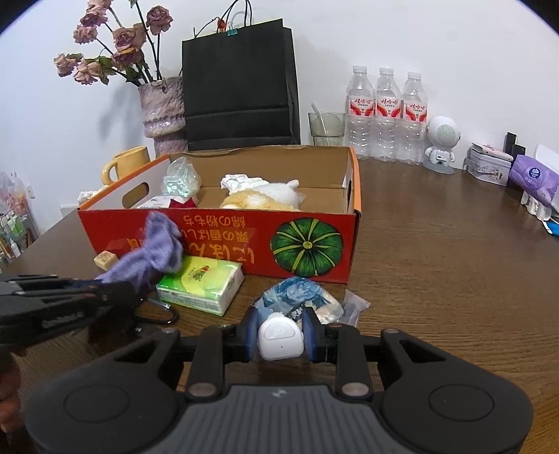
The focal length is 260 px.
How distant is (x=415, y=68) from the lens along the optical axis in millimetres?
436

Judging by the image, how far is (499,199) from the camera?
1.260ft

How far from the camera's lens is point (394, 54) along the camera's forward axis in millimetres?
431

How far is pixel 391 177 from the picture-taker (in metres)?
0.46

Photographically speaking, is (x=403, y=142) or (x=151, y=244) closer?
(x=151, y=244)

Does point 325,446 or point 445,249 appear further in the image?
point 445,249

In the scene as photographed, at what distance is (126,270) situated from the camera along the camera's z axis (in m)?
0.20

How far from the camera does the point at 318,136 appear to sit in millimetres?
542

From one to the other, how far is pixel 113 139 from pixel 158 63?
1.359 ft

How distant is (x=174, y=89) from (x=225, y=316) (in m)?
0.58

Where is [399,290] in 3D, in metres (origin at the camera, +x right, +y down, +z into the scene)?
(0.107, 0.035, 0.216)

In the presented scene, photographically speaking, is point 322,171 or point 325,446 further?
point 322,171

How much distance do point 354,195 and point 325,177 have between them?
19.9 centimetres

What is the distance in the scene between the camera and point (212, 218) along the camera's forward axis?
0.21m

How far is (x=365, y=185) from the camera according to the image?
0.42m

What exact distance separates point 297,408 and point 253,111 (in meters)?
0.55

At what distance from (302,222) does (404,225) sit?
7.11 inches

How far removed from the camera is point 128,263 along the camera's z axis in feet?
0.65

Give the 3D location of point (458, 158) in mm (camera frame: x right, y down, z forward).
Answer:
(462, -243, 530)

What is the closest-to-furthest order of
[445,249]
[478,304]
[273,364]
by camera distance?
[273,364] → [478,304] → [445,249]

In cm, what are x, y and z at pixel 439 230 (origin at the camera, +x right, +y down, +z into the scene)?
(20.8, -2.8, 29.6)

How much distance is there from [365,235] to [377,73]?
0.45 metres

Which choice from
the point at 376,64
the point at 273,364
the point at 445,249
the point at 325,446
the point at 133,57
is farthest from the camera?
the point at 376,64
